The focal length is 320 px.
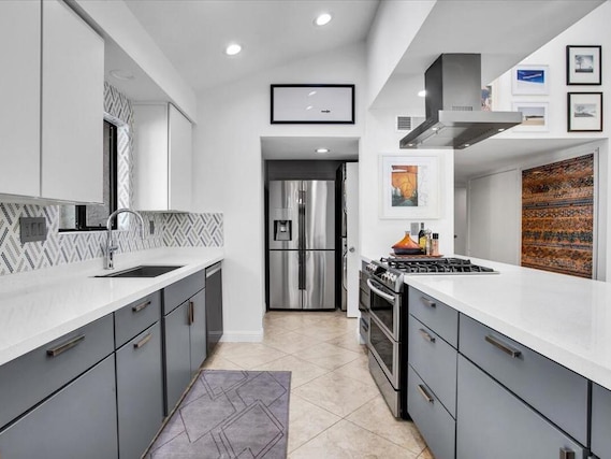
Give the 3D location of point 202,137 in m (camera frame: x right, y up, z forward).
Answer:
(-1.07, 0.96, 3.28)

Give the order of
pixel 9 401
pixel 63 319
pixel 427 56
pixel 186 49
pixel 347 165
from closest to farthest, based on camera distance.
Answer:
pixel 9 401 < pixel 63 319 < pixel 427 56 < pixel 186 49 < pixel 347 165

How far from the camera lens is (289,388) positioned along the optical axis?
2.37 meters

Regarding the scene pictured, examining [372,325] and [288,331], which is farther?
[288,331]

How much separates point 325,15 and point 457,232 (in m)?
4.98

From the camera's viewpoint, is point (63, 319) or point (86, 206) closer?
point (63, 319)

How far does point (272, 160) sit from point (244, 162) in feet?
5.41

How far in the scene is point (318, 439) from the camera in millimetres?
1823

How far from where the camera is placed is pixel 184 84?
2.92m

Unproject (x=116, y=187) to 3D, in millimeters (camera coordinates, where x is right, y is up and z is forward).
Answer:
(-1578, 349, 2602)

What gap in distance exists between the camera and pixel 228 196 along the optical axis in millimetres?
3296

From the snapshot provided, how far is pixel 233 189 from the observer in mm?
3293

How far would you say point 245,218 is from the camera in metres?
3.31

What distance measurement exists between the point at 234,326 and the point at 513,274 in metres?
2.52

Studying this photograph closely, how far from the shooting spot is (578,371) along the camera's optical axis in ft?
2.51

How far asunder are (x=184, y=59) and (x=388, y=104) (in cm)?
187

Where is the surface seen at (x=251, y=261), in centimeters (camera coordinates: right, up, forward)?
(-57, -34, 332)

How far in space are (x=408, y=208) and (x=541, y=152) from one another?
6.89 ft

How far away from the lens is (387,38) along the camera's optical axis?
2474 mm

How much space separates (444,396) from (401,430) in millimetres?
624

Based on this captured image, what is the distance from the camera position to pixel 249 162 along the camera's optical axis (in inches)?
130

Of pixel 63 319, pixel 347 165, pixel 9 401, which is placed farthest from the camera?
pixel 347 165

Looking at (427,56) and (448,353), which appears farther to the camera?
(427,56)
